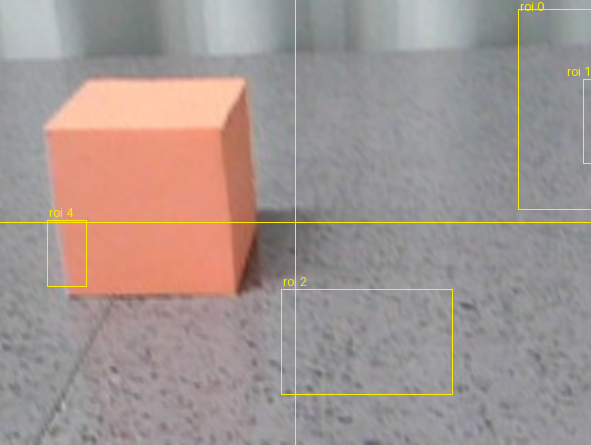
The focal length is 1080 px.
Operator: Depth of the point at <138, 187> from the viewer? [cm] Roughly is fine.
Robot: ~37 centimeters
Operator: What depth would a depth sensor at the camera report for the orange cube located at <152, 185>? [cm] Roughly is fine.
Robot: ~37 centimeters
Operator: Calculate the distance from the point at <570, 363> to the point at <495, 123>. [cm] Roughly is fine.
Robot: ~24 centimeters
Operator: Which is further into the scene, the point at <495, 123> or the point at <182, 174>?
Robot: the point at <495, 123>
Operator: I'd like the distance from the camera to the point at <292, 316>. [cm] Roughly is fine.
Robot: ~36 centimeters
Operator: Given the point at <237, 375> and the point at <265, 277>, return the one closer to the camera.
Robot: the point at <237, 375>
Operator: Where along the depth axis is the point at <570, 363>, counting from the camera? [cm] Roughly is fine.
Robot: ~32 centimeters
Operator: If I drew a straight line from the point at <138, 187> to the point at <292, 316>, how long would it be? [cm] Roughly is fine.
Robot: ~7 centimeters
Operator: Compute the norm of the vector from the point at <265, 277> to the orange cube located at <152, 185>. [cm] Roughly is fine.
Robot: ~6 centimeters
